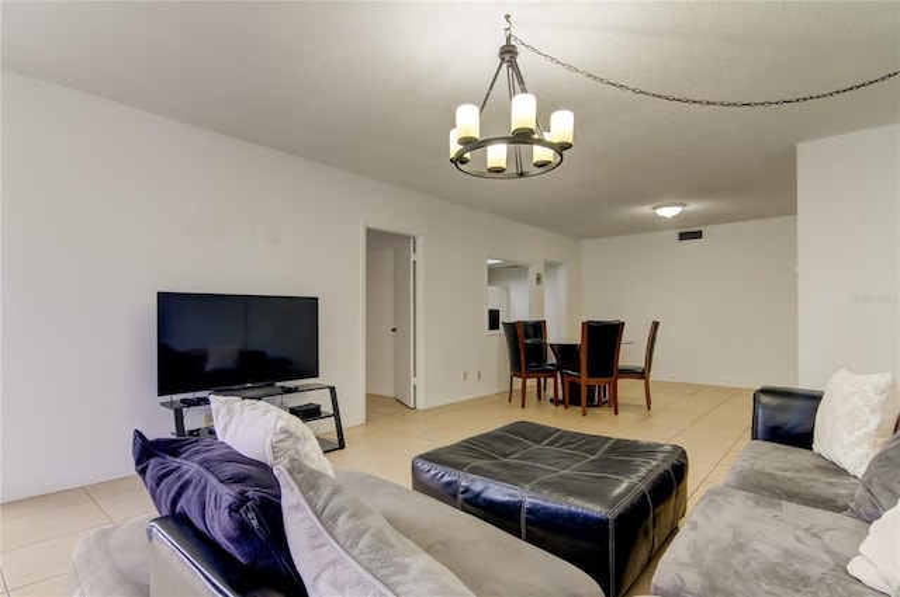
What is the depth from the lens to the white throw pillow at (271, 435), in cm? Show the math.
Opposite edges: (211, 413), (331, 464)
True size across the line of sight ≈ 31.7 cm
Size in the image = sqrt((331 - 211)^2 + (464 - 413)^2) = 130 px
Focal length ≈ 460 px
Depth = focal length * true size / size in the image = 460 * 31.7 / 130 = 112.2 cm
